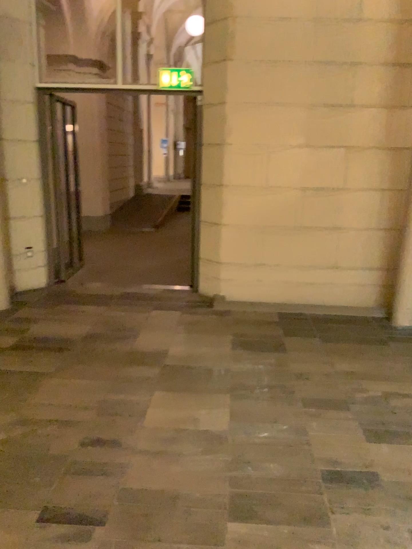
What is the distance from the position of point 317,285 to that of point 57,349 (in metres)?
2.70

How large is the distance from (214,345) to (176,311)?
88cm

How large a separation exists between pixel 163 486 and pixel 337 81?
12.8 feet

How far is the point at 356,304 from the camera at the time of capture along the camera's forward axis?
4797 millimetres

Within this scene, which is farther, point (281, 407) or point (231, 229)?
point (231, 229)

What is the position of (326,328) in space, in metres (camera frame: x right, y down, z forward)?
(1.10, 0.51, 4.23)

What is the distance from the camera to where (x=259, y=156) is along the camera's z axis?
4.61 metres

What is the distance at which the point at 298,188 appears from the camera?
4.66m

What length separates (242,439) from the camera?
99.0 inches

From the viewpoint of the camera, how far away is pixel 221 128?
4.61m

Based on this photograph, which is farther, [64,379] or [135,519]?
[64,379]

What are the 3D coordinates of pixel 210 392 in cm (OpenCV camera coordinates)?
(2, 78, 301)

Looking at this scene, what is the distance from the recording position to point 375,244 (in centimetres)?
473

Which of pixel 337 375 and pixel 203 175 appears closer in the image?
pixel 337 375

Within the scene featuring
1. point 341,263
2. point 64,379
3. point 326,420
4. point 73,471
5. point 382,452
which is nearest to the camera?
point 73,471

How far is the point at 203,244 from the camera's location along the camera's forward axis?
4945 millimetres

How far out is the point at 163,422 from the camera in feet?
8.73

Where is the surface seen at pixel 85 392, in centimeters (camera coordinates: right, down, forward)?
(-78, 77, 297)

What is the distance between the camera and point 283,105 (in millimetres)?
4480

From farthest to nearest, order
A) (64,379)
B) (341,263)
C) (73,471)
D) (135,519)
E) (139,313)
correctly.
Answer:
(341,263)
(139,313)
(64,379)
(73,471)
(135,519)

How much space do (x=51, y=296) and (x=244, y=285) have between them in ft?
6.83

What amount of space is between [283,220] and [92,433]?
2987 mm

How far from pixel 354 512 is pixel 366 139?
3.56 meters
